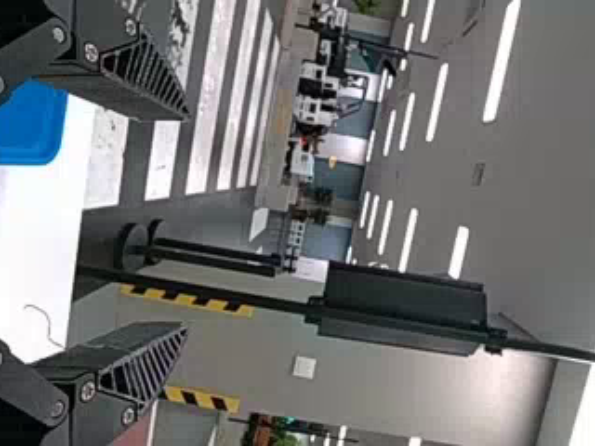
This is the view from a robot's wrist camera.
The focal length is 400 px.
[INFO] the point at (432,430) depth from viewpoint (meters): 2.35
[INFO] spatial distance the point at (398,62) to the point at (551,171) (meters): 7.20
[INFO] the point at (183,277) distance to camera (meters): 2.54
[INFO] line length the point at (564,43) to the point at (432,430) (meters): 2.87
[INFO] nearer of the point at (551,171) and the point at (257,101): point at (551,171)
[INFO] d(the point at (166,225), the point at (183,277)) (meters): 0.48
